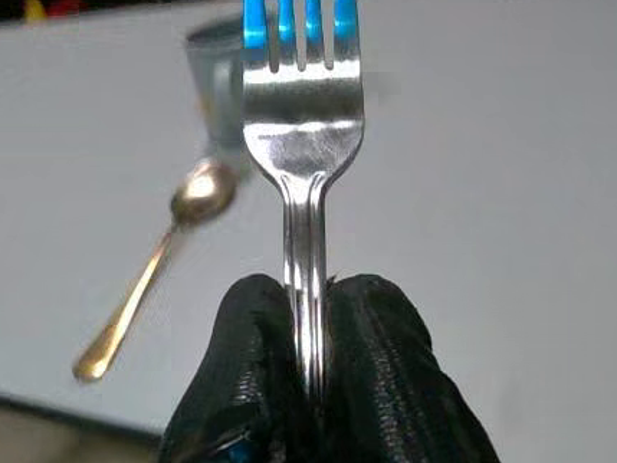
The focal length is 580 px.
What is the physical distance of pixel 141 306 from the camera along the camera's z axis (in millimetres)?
303

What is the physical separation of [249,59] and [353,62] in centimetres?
2.2

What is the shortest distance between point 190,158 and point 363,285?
351 mm

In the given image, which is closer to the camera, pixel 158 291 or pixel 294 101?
pixel 294 101

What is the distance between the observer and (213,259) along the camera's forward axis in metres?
0.33

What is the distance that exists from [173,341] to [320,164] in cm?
18.8

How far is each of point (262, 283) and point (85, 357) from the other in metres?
0.22

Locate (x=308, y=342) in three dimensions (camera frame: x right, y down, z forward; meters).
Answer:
(0.000, 0.018, 0.093)

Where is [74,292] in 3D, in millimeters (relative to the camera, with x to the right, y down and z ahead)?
(-133, 35, 322)

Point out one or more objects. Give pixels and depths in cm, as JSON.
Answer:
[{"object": "silver fork", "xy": [302, 127], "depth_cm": 12.0}]

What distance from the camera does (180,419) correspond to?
2.67 inches

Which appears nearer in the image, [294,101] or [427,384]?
[427,384]

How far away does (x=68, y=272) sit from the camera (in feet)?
1.11

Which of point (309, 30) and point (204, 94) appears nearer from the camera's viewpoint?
point (309, 30)

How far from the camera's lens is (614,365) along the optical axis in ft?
0.79

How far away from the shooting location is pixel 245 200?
0.37 metres

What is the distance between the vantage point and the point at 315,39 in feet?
0.41

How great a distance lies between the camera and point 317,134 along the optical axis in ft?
0.39
